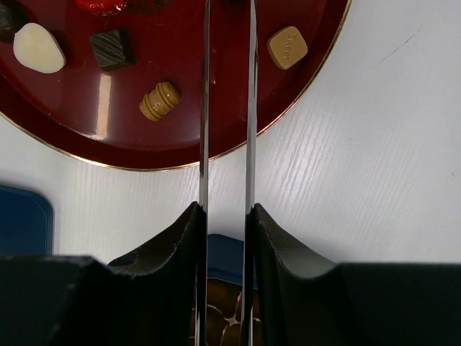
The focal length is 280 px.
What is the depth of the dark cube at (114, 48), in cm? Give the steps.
Real size ≈ 2.7 cm
Edge pixels: (94, 55), (131, 44)
Apparent size = √((131 - 94)² + (55 - 44)²) = 39 px
Distance = focal length · real size / apparent size = 280 · 2.7 / 39 = 19.4 cm
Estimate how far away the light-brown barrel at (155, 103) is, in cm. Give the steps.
Real size ≈ 3.3 cm
Edge pixels: (143, 115), (174, 87)
Apparent size = √((174 - 143)² + (115 - 87)²) = 42 px
Distance = focal length · real size / apparent size = 280 · 3.3 / 42 = 22.0 cm
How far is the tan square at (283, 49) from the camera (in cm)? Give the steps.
Real size ≈ 2.6 cm
Edge pixels: (271, 57), (302, 37)
Apparent size = √((302 - 271)² + (57 - 37)²) = 37 px
Distance = focal length · real size / apparent size = 280 · 2.6 / 37 = 19.7 cm
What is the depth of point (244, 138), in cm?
22.1
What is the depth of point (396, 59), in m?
0.221
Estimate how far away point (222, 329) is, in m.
0.255
